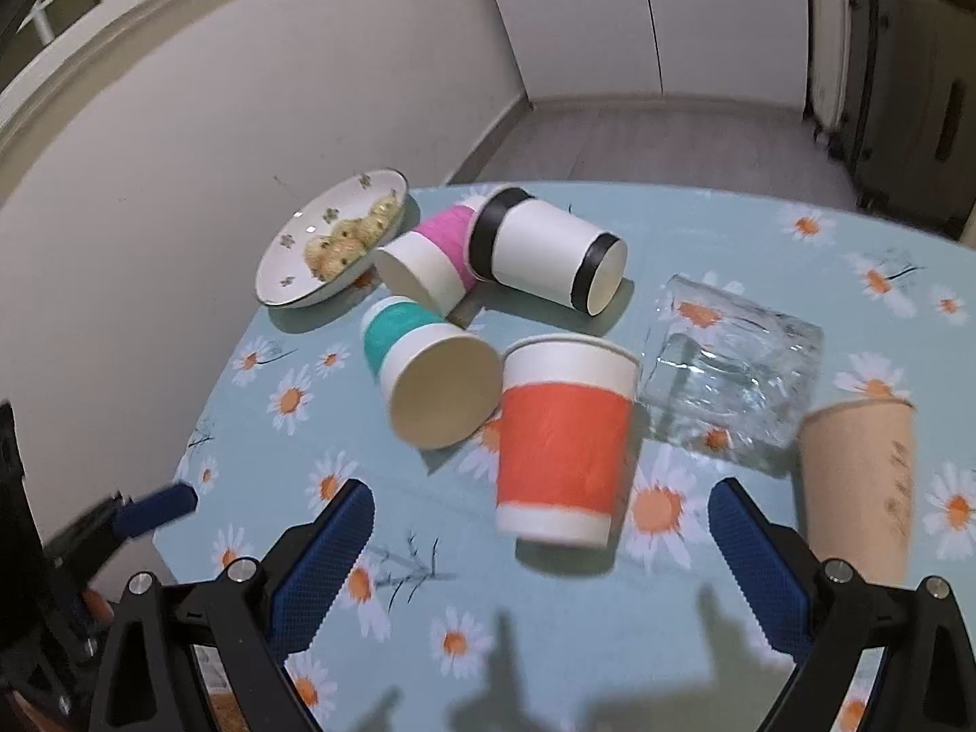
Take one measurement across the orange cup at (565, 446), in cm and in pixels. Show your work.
Physical size ≈ 9.4 cm
Endpoints: (558, 545), (573, 335)
Size in the image = sqrt((573 - 558)^2 + (545 - 335)^2) = 211 px
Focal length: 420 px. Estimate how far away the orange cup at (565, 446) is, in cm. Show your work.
Depth = focal length * physical size / size in the image = 420 * 9.4 / 211 = 18.7 cm
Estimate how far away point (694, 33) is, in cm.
89.8
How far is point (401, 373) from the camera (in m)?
0.204
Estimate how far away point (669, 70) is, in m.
1.052
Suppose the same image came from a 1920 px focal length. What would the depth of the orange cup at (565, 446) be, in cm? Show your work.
Depth = focal length * physical size / size in the image = 1920 * 9.4 / 211 = 85.5 cm
